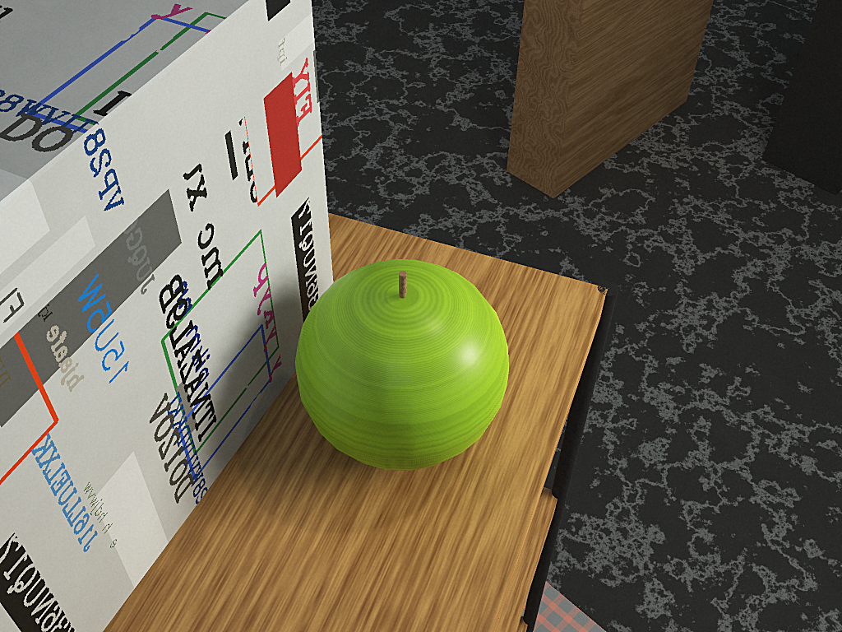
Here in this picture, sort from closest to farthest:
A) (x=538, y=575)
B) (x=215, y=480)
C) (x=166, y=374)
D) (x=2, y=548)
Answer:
(x=2, y=548) < (x=166, y=374) < (x=215, y=480) < (x=538, y=575)

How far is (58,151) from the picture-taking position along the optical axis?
203 mm

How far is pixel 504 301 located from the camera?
0.393 meters

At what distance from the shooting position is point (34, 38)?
23.5 cm

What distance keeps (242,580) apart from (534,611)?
1.209ft

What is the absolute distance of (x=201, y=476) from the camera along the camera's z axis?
1.042 feet

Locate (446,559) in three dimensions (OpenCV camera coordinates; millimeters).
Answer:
(9, 83, 310)

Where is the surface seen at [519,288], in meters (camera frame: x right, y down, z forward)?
(0.043, -0.012, 0.399)

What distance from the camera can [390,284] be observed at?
30.2 centimetres

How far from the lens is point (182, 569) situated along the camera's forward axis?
0.306m

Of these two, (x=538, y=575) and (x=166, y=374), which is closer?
(x=166, y=374)

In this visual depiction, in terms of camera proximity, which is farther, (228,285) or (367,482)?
(367,482)

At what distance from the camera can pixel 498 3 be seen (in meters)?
2.701

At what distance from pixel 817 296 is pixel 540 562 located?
1530mm

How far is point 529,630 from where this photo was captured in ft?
2.127

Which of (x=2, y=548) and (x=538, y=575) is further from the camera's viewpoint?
(x=538, y=575)

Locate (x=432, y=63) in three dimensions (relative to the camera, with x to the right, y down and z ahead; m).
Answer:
(0.030, -0.685, 2.474)

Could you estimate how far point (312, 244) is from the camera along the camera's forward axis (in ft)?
1.112

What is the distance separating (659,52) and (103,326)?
80.87 inches

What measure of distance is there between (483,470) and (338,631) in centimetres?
7.9

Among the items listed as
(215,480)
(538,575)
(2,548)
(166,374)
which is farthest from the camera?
(538,575)

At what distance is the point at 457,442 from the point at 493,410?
1.8 centimetres

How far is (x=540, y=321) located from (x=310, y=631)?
161 mm
